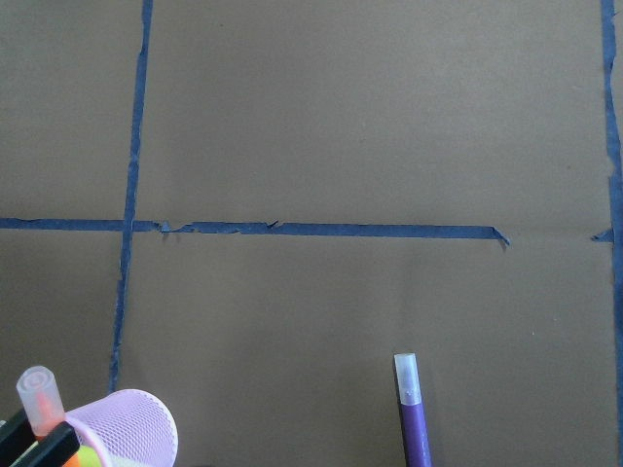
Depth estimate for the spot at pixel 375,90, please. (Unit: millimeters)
380 mm

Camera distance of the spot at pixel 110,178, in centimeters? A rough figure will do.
40 cm

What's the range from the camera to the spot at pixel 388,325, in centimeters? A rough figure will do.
35 cm

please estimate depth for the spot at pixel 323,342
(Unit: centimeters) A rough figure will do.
36 cm

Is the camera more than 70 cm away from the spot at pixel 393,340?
nope

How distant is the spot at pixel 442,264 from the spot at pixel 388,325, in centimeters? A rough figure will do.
6 cm

